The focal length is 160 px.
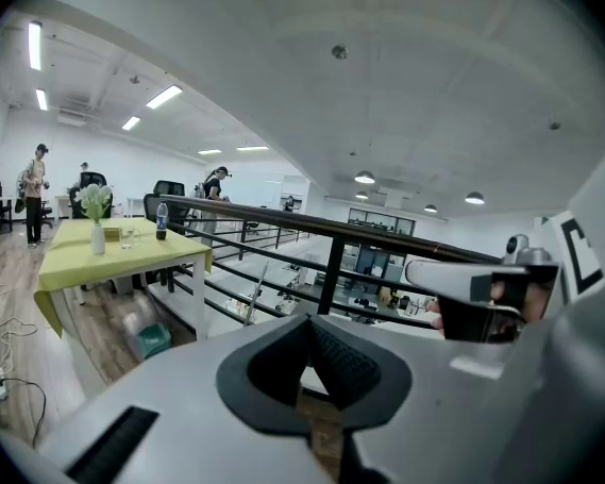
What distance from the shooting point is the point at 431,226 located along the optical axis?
20.251 feet

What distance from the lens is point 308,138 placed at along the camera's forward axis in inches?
128.69

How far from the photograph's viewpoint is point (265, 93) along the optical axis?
1684mm

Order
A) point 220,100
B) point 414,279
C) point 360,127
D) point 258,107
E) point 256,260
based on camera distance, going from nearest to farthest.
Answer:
point 414,279 → point 220,100 → point 258,107 → point 256,260 → point 360,127

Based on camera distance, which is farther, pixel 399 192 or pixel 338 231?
pixel 399 192

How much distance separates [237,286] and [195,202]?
154.9 cm

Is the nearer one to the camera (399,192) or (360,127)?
(360,127)

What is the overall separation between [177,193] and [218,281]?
110.1 cm

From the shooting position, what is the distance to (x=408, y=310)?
528.4 cm

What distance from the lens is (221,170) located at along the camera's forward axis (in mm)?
2488

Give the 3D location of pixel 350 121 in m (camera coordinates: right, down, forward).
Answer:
(1.090, -2.737, 3.047)

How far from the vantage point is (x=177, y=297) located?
125.0cm

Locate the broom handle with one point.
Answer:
(256, 290)

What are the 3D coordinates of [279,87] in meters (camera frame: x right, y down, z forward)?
(-0.358, -2.318, 1.826)

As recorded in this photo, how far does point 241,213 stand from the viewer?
87.4 centimetres

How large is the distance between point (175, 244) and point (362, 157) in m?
5.149

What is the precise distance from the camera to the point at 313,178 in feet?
14.950

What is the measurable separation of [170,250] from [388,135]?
4542 mm
